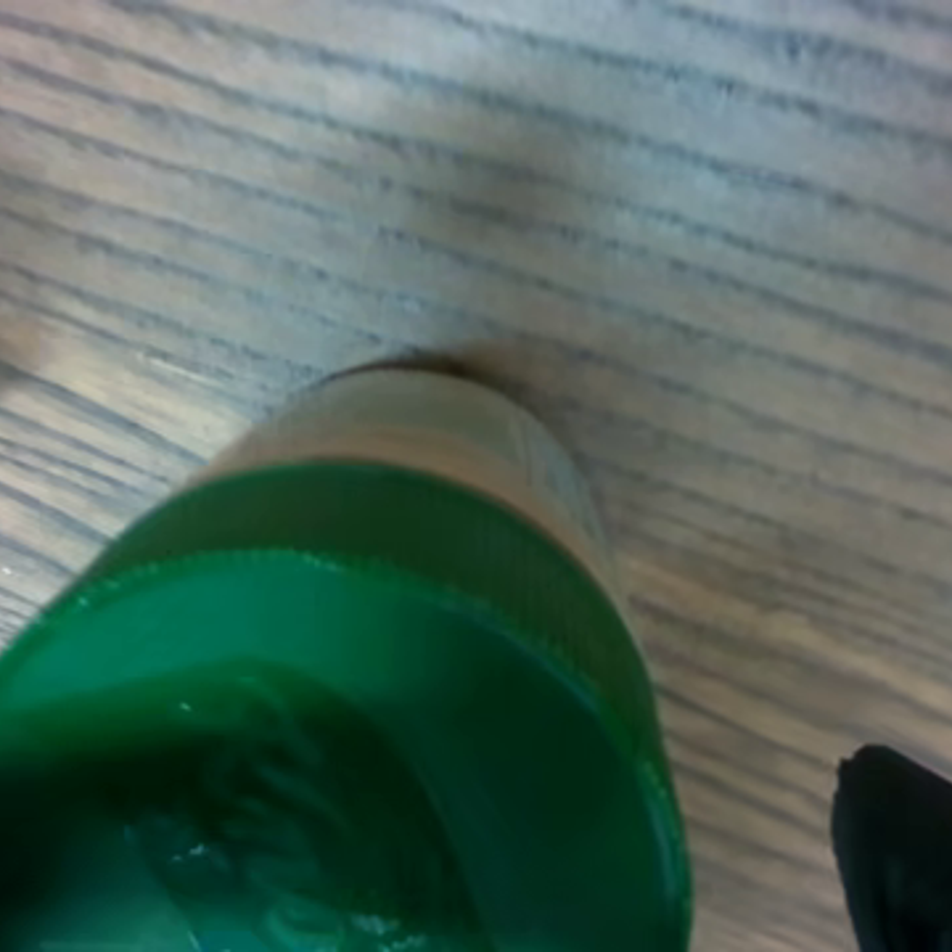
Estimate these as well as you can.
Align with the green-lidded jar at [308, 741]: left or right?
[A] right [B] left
[B] left

